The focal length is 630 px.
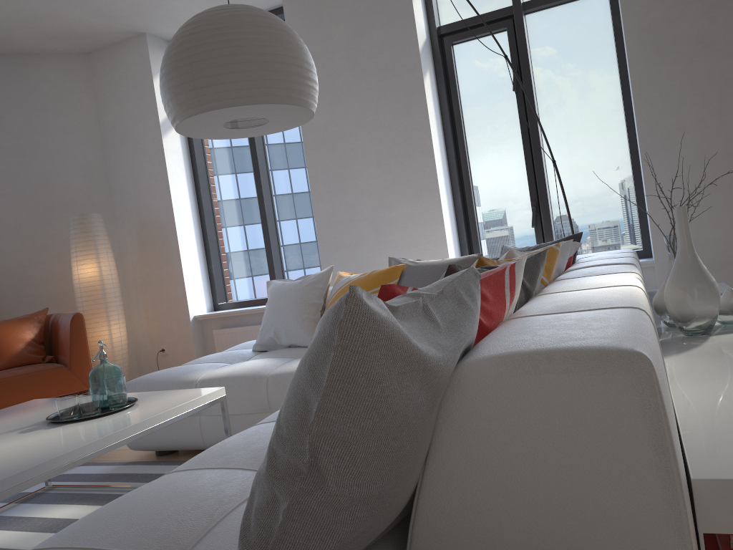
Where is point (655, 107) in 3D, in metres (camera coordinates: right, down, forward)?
(1.77, -1.03, 3.88)

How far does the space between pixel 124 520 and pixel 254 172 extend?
437 centimetres

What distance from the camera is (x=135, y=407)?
94.6 inches

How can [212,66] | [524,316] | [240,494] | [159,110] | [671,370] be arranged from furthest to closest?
[159,110], [212,66], [671,370], [240,494], [524,316]

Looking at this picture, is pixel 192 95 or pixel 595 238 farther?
pixel 595 238

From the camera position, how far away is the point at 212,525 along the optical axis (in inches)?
48.0

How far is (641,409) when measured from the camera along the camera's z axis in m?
0.80

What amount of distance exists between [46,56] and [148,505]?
5237 mm

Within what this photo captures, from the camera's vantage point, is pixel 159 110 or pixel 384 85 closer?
pixel 384 85

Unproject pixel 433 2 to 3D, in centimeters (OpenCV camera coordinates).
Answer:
(50, -203, 472)

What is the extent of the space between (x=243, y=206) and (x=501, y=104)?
2.37 m

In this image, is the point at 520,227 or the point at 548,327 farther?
the point at 520,227

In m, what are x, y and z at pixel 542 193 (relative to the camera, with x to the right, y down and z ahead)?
(1.25, -0.58, 4.51)

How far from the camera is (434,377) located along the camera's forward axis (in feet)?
2.73

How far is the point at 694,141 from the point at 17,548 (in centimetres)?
401

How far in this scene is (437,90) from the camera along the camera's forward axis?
15.5ft

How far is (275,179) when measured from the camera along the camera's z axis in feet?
17.9

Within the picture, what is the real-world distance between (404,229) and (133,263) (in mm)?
2514

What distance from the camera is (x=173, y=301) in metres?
5.41

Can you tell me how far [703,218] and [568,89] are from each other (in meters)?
1.33

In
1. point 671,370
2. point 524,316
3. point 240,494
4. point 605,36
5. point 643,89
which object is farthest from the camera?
point 605,36

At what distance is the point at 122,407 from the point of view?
2.37 m

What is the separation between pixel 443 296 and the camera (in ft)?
3.33
